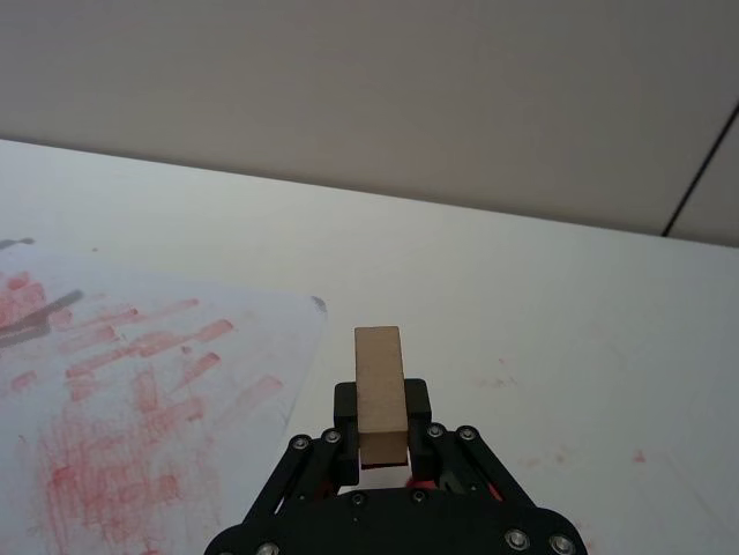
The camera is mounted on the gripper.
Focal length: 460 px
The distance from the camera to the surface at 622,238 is 0.367 metres.
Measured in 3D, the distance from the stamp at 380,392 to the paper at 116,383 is 0.188 metres.
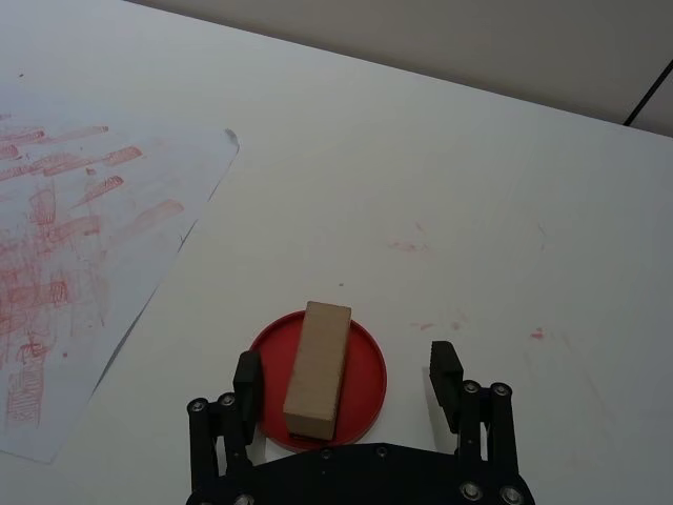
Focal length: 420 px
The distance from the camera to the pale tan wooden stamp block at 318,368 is 0.162 metres.
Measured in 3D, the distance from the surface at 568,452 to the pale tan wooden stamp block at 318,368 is 0.117 metres.
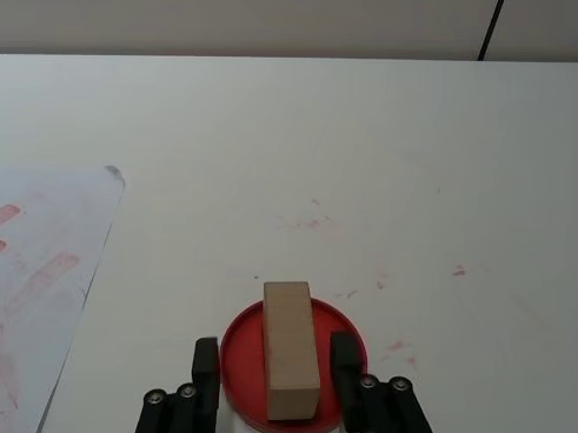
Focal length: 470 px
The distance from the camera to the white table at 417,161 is 0.302 metres.
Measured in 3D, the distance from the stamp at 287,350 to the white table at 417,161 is 0.180 metres.
